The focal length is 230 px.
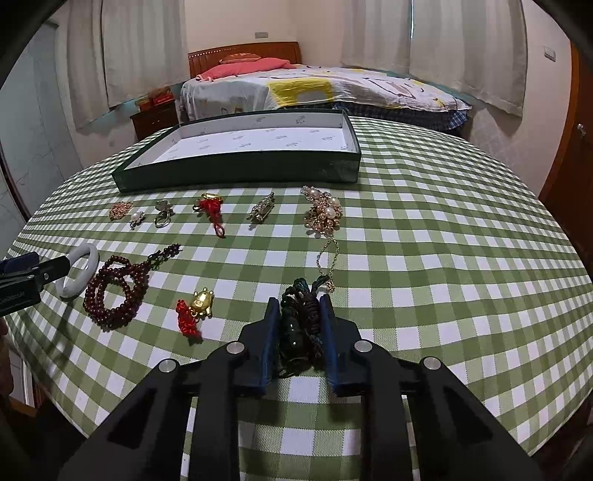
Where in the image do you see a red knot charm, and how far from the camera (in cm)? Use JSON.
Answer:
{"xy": [211, 207], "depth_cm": 18.1}

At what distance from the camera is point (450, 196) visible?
0.21m

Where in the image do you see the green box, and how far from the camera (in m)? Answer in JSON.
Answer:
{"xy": [241, 170], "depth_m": 0.223}

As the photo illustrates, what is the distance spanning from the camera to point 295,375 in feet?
0.34

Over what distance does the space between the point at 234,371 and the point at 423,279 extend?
0.13 meters

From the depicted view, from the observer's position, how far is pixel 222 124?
373 mm

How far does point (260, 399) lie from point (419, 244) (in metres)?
0.16

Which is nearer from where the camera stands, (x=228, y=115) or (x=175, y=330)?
(x=175, y=330)

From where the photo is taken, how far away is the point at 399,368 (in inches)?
2.53

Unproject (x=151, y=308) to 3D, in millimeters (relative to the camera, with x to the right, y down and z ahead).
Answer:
(-103, 42, 130)

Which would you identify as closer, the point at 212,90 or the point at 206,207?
the point at 206,207

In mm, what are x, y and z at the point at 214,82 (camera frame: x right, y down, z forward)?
(-473, -912, 943)

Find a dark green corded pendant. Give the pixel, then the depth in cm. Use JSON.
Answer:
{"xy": [298, 325], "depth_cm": 11.1}

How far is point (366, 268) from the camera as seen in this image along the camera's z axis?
15.1 centimetres

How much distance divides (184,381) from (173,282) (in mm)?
100

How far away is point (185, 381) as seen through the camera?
2.43 inches

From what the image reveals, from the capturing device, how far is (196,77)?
5.298ft

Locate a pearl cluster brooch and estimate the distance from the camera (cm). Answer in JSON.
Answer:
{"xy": [324, 213], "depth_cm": 17.5}

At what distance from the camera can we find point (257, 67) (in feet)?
5.36

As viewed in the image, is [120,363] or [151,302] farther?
[151,302]

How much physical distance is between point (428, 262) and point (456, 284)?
0.03m

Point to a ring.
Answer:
[163, 216]
